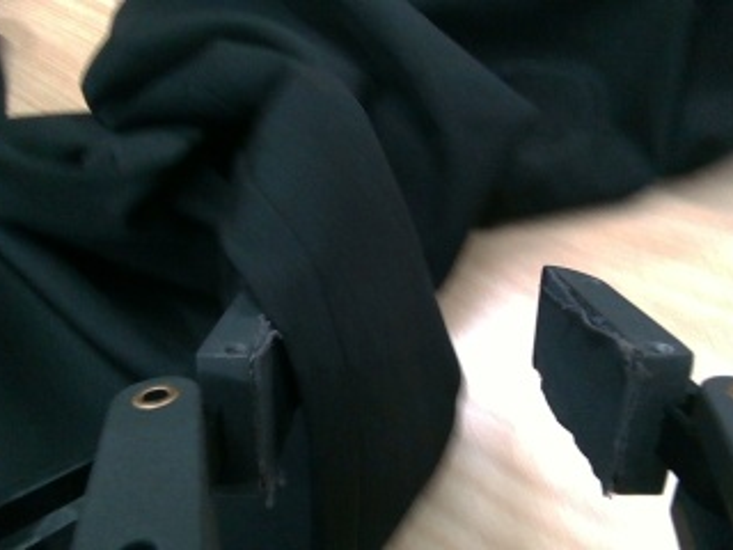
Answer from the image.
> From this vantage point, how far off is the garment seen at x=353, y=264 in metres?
Approx. 0.096 m
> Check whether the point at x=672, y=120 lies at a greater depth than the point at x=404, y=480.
Yes
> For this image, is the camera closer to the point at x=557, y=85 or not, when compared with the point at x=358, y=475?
No
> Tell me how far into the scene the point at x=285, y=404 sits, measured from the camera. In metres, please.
Approx. 0.081 m
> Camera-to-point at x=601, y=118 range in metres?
Approx. 0.190 m
